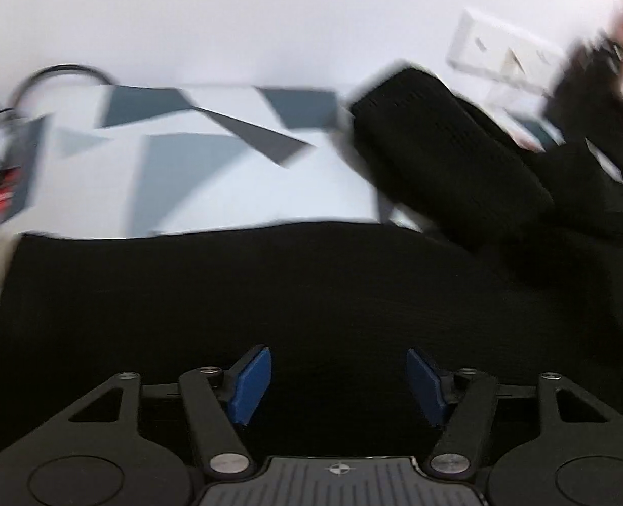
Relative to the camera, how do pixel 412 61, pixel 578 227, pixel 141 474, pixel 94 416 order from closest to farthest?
pixel 141 474 < pixel 94 416 < pixel 578 227 < pixel 412 61

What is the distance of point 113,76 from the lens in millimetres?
373

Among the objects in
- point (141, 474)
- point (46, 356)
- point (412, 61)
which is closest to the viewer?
point (141, 474)

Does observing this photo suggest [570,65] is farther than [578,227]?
Yes

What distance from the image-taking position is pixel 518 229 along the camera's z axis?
265mm

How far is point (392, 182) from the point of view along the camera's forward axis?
13.52 inches

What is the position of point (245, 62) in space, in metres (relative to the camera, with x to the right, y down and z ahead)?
(-0.085, -0.235, 0.422)

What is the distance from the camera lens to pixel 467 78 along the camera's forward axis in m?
0.51

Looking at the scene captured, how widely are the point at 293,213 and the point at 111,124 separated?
0.22 meters

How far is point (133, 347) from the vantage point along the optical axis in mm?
167

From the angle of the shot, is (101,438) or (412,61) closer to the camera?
(101,438)

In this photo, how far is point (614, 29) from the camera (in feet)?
1.54

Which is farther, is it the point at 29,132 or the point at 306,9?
the point at 306,9

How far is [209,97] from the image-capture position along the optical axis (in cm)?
40.3

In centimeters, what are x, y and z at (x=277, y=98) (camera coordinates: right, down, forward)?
(-4.3, -18.7, 43.1)

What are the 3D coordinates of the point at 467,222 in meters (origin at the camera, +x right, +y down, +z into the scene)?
(0.120, -0.024, 0.275)

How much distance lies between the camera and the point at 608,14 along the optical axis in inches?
17.51

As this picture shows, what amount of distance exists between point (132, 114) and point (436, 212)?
0.32 metres

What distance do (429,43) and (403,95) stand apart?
22.4 centimetres

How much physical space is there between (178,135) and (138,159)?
0.05 m

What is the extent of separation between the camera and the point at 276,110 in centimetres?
40.8

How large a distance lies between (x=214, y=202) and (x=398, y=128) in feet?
0.55

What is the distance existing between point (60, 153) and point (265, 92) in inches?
9.97
